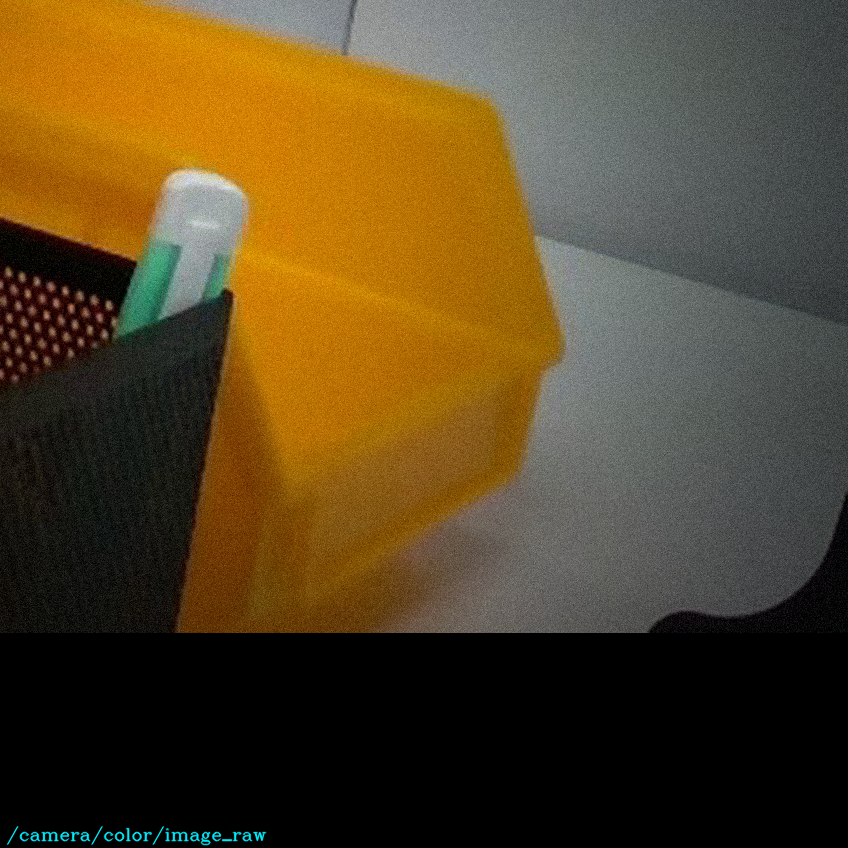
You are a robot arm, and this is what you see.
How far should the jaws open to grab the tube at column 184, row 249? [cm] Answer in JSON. {"answer_cm": 1.5}
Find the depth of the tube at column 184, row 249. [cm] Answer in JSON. {"answer_cm": 33.0}
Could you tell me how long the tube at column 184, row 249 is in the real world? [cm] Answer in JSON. {"answer_cm": 2.6}
